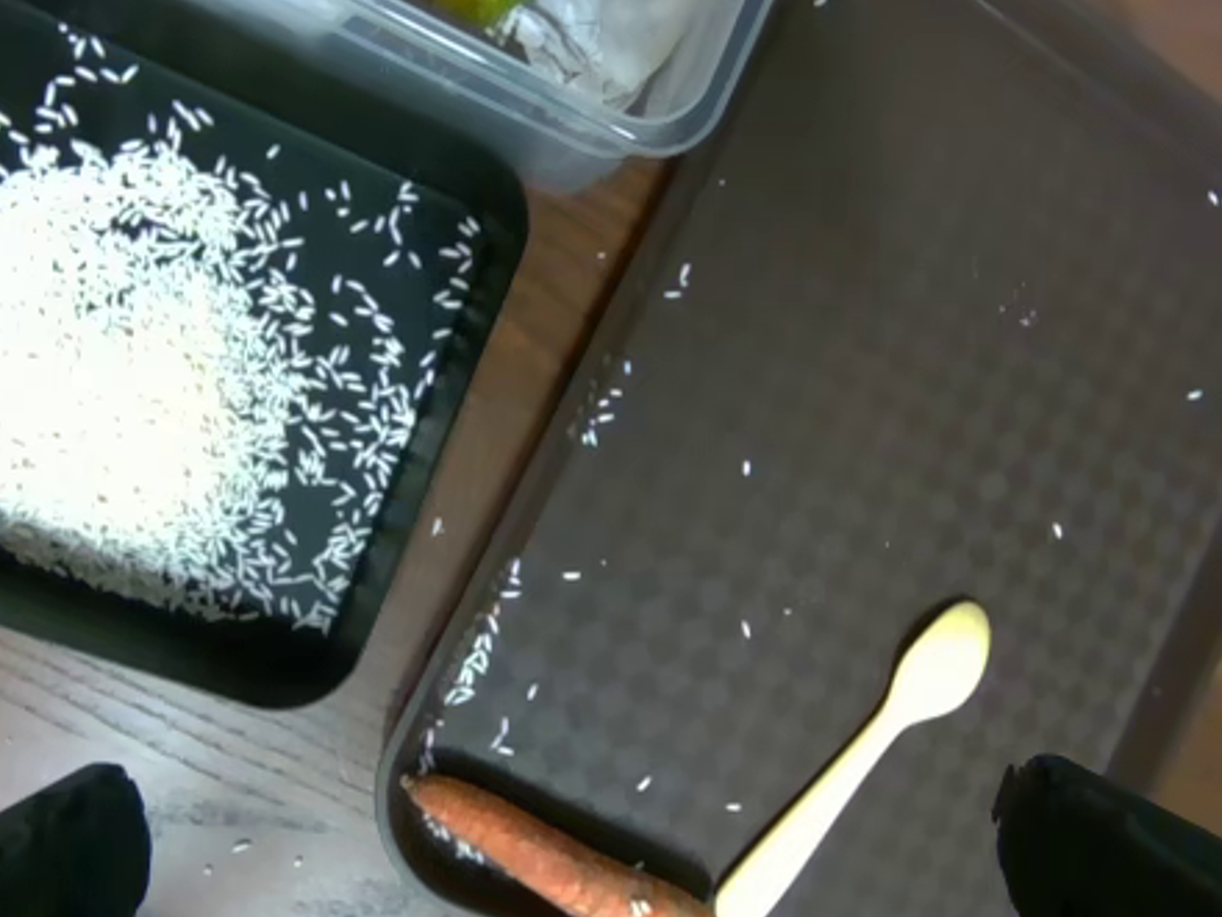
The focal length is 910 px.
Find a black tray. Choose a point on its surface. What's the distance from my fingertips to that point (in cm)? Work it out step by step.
Where the fingertips would meet: at (555, 810), depth ≈ 9.5 cm
Black tray: at (1006, 251), depth ≈ 36.2 cm
Ahead = object depth - fingertip depth = 36.2 - 9.5 = 26.7 cm
Right of the fingertips ≈ 17.9 cm
Down from the fingertips ≈ -13.0 cm
Total distance = sqrt(ahead^2 + right^2 + down^2) = sqrt(26.7^2 + 17.9^2 + (-13.0)^2) = 34.7 cm
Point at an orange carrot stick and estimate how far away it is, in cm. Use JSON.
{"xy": [634, 907], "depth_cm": 32.5}
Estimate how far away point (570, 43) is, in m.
0.28
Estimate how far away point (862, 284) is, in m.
0.35
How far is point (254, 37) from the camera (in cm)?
28.1
